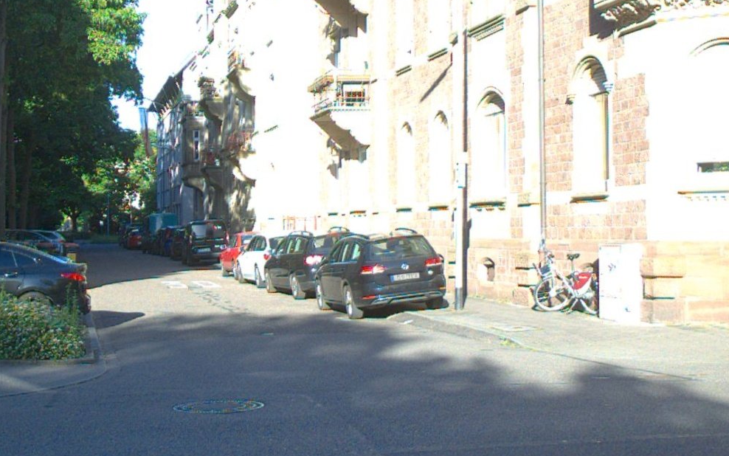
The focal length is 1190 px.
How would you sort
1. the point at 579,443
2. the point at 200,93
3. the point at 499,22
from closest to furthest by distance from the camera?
1. the point at 579,443
2. the point at 499,22
3. the point at 200,93

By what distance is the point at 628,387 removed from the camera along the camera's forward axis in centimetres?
1086

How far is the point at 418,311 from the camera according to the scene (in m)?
21.1

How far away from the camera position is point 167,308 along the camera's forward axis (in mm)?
24259

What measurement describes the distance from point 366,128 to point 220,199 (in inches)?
1328

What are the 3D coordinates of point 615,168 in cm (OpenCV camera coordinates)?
(401, -91, 1934)

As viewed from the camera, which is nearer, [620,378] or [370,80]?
[620,378]

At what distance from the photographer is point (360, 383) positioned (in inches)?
440

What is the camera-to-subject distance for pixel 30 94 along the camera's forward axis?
2034 inches

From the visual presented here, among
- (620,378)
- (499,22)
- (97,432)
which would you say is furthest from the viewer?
(499,22)

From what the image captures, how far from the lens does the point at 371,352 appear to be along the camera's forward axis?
14798mm

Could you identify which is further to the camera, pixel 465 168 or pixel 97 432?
pixel 465 168

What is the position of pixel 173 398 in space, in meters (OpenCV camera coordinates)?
(-1.69, 1.43, 10.45)

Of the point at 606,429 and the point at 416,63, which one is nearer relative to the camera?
the point at 606,429

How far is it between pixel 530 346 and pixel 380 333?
286 centimetres

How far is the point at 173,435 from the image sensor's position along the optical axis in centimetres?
840

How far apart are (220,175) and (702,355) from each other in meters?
51.0

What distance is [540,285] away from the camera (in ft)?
67.0

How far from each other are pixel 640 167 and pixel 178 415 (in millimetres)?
11023

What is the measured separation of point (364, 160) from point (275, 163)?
14.9m

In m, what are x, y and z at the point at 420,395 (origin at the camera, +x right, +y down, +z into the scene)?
(0.48, 1.36, 10.20)

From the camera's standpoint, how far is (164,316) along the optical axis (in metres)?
22.3

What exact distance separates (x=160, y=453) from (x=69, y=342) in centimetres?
752
